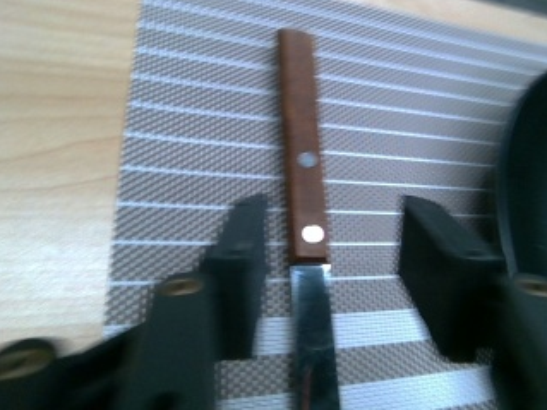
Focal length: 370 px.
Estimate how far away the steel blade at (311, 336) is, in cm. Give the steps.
True size ~ 1.2 cm
Edge pixels: (295, 338), (332, 335)
Size in the image = sqrt((332 - 295)**2 + (338 - 335)**2) = 37 px
Depth = focal length * true size / size in the image = 370 * 1.2 / 37 = 12.0 cm
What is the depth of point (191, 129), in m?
0.14
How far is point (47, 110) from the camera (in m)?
0.13
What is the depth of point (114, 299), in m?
0.11
